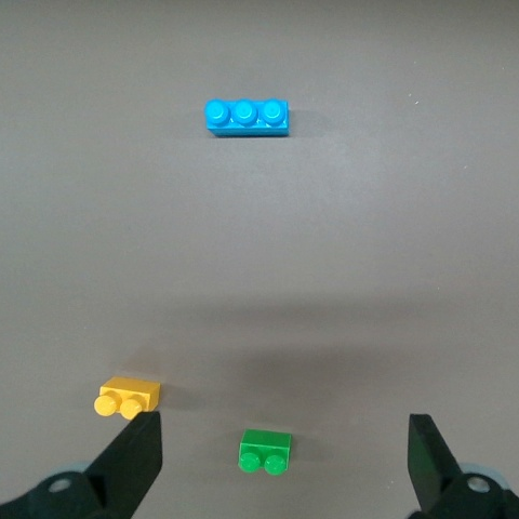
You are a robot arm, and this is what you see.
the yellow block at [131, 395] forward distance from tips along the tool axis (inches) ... 13.6
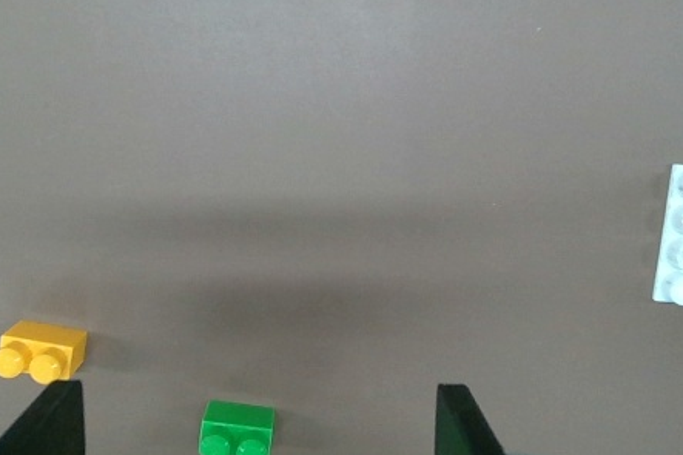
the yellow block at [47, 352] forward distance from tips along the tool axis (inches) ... 13.2
